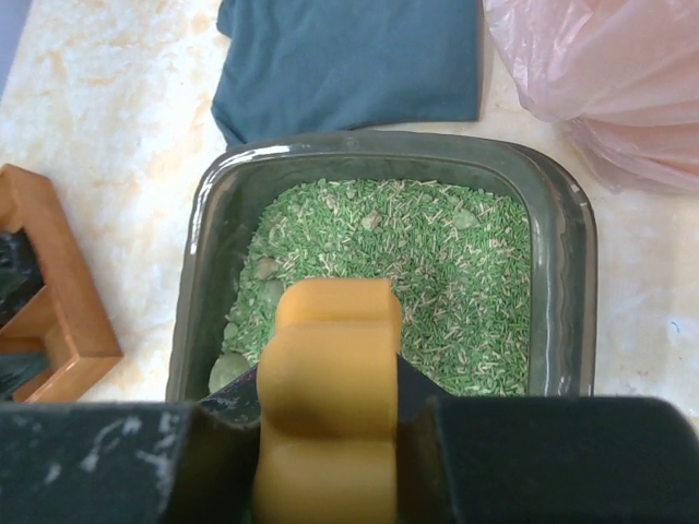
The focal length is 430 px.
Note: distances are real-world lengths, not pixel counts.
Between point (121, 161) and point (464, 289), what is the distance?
0.40 meters

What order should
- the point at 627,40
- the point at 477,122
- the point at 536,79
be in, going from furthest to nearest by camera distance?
the point at 477,122
the point at 536,79
the point at 627,40

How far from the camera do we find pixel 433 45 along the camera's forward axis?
32.8 centimetres

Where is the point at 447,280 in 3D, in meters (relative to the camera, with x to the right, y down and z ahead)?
(0.070, 0.010, 0.307)

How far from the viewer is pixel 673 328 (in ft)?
0.85

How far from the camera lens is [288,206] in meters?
0.34

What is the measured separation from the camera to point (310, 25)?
1.205ft

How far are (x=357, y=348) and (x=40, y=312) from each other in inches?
19.01

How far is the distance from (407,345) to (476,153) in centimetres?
14.3

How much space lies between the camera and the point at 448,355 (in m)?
0.29

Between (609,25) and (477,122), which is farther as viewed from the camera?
(477,122)

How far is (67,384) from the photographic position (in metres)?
0.40

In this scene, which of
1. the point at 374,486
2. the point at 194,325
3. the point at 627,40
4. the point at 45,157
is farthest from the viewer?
the point at 45,157

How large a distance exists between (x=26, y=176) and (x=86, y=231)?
99 millimetres

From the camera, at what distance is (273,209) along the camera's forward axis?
351mm

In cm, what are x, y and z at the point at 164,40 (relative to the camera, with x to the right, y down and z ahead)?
(-21.0, -25.5, 48.0)

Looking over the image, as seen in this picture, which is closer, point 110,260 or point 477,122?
point 477,122

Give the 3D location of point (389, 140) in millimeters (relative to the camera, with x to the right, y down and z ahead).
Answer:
(21, -66, 226)

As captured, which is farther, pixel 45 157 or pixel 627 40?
pixel 45 157

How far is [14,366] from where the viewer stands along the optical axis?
0.22 m

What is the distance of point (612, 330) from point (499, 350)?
7.1cm

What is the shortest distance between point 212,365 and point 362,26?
29.9cm

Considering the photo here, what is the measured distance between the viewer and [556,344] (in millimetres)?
195
